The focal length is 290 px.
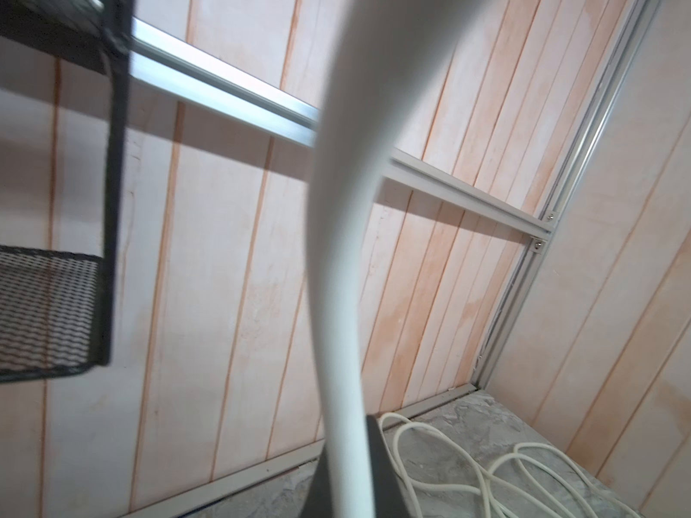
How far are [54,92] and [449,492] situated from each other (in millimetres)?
557

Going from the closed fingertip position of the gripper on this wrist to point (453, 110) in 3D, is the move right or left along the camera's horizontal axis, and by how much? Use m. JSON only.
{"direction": "right", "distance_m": 0.143}

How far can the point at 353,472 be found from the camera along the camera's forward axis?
0.219 ft

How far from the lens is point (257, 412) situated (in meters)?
0.36

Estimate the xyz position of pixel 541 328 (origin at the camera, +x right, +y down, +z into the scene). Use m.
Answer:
(0.442, 0.146, 0.631)

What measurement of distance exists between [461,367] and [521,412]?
0.554ft

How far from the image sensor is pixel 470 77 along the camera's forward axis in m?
0.39

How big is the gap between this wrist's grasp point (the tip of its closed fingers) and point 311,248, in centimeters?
6.5

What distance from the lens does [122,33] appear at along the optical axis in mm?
87

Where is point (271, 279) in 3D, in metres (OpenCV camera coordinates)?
(-0.080, 0.021, 0.320)

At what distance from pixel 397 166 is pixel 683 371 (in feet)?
2.00

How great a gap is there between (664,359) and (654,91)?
1.517ft

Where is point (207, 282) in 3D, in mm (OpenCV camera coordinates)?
(-131, 22, 282)

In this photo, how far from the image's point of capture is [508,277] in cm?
65.3

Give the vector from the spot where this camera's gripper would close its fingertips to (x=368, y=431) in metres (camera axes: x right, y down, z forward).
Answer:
(0.002, -0.005, -0.010)

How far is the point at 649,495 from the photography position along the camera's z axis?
484mm

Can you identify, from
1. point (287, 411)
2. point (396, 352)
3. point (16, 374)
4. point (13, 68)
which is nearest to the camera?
point (16, 374)

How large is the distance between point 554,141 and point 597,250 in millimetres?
223

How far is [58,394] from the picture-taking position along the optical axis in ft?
0.80

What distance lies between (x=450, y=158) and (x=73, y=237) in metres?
0.42

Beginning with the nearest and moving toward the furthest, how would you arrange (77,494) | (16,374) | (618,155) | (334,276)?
(334,276) < (16,374) < (77,494) < (618,155)

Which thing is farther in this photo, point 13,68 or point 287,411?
point 287,411

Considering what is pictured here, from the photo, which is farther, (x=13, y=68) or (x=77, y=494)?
(x=77, y=494)

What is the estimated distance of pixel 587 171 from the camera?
1.929 ft

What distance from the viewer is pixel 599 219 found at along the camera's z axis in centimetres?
56.9

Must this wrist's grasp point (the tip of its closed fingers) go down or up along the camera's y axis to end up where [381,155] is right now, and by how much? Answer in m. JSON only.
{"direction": "up", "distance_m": 0.070}

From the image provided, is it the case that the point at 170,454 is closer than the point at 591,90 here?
Yes
